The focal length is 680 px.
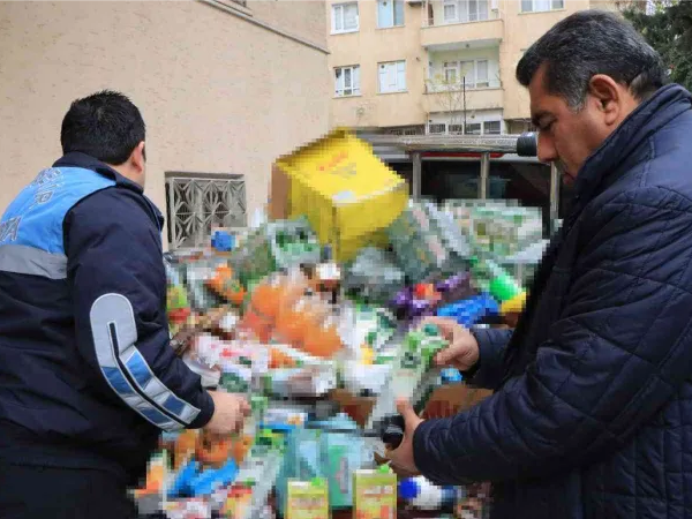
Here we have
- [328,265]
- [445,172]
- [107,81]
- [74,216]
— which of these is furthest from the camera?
[445,172]

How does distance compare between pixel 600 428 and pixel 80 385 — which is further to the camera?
pixel 80 385

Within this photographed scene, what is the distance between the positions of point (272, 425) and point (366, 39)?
2843cm

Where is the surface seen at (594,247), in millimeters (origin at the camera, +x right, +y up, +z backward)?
(442, 22, -1195)

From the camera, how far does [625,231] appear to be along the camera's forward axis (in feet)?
3.70

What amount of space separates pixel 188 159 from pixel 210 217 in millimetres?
590

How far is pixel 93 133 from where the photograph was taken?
206cm

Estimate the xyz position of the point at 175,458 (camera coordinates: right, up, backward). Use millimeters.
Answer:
(-508, -595, -2043)

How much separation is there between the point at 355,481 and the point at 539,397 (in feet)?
2.73

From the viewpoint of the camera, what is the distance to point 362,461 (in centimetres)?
191

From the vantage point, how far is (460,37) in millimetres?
28232

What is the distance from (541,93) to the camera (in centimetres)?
133

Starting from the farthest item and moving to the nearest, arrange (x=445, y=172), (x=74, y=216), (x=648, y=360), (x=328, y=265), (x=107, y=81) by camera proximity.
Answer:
(x=445, y=172) > (x=107, y=81) > (x=328, y=265) > (x=74, y=216) > (x=648, y=360)

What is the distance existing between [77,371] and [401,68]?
93.5 ft

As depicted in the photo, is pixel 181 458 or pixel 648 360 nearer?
pixel 648 360

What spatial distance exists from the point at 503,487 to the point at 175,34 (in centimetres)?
535

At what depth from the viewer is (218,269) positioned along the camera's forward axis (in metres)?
2.56

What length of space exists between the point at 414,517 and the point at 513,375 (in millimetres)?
721

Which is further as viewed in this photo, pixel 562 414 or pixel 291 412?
pixel 291 412

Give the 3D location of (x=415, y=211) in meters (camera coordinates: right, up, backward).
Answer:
(0.26, 0.18, -2.51)

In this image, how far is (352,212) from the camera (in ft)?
7.56

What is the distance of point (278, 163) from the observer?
8.40 feet

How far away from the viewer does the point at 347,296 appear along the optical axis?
238 centimetres
